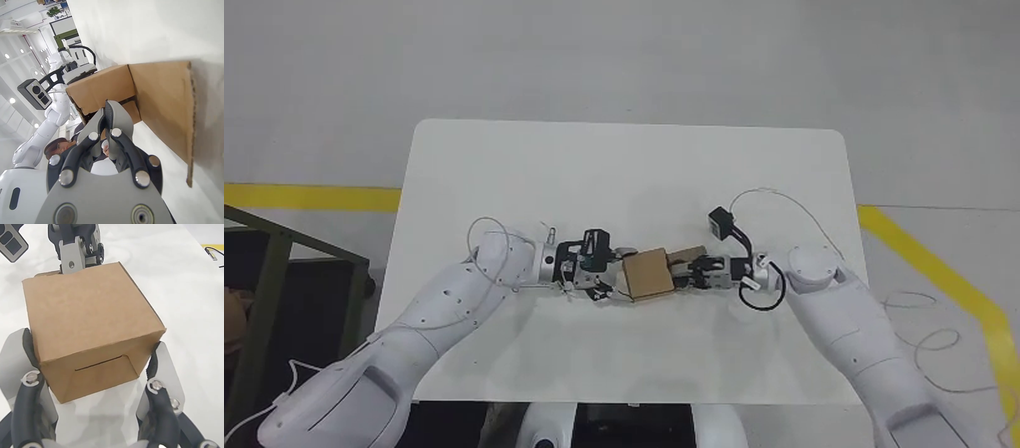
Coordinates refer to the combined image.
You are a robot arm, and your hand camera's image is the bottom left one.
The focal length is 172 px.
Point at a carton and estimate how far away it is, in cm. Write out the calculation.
Pixel: (84, 312)
Edges: (33, 345), (151, 305)
Span in pixels = √((151 − 33)² + (345 − 305)²) = 125 px
Physical span ≈ 8.1 cm
Depth = focal length × physical span ÷ span in pixels = 172 × 8.1 ÷ 125 = 11.1 cm
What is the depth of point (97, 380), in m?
0.14
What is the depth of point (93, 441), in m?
0.14
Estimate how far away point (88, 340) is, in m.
0.10
